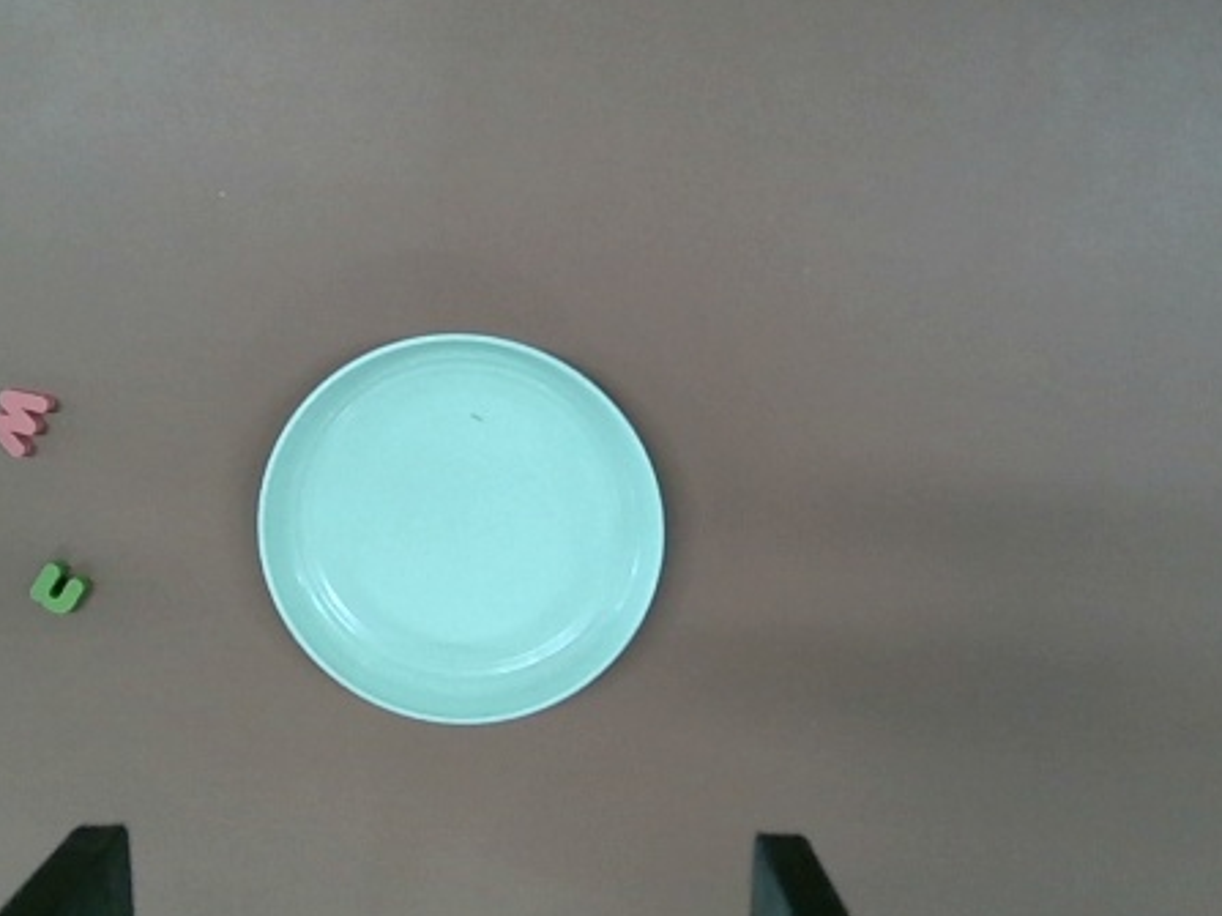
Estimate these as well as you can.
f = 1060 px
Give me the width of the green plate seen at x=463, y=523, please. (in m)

Close to 0.197 metres.

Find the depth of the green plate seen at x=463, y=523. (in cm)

Somewhere near 53.8 centimetres.

